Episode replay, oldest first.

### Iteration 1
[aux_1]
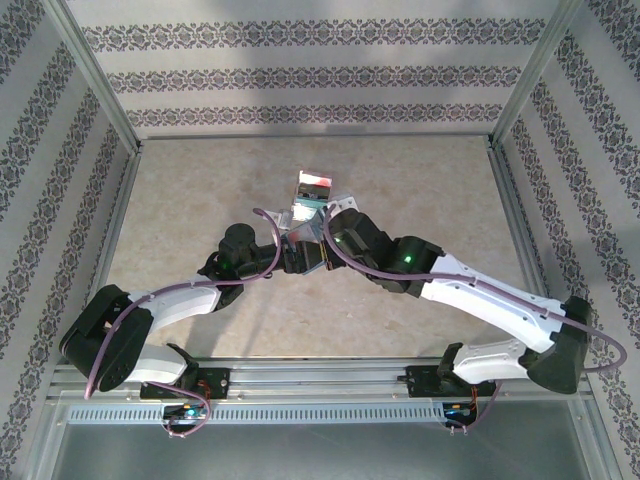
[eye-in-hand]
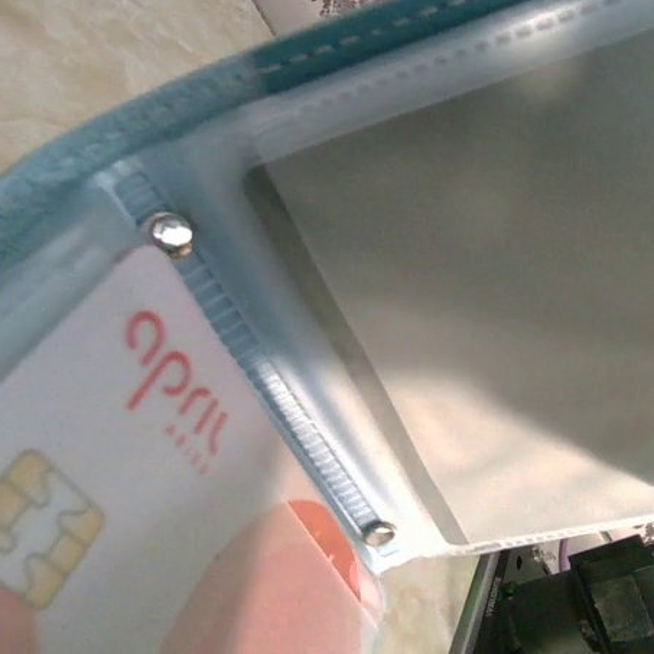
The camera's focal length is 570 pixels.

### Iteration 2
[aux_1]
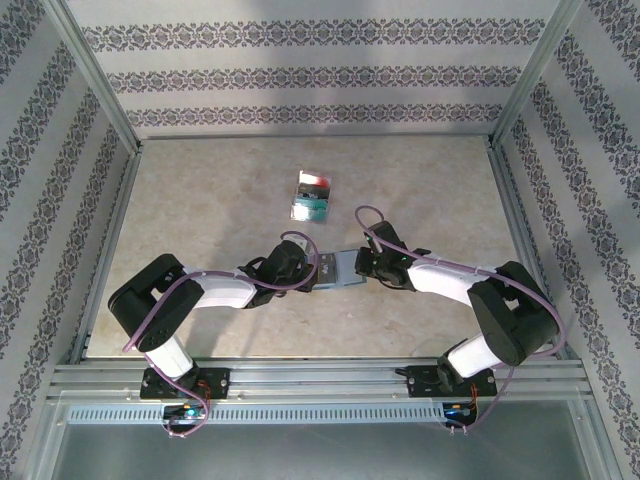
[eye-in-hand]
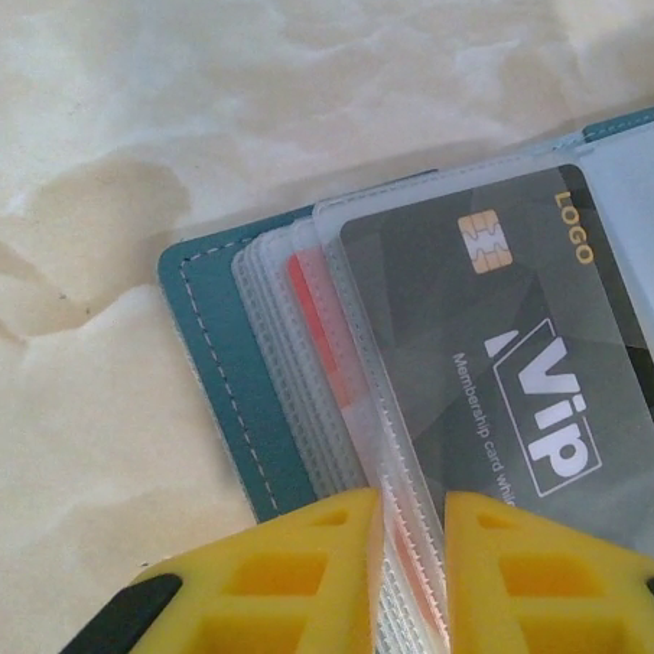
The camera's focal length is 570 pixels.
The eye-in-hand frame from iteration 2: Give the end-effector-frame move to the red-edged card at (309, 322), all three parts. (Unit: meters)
You'd move 0.018 m left, 0.028 m up and 0.016 m forward.

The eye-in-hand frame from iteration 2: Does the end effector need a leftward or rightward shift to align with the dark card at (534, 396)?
right

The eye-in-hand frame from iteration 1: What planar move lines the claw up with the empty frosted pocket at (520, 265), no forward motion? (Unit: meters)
Roughly 0.014 m right and 0.044 m up.

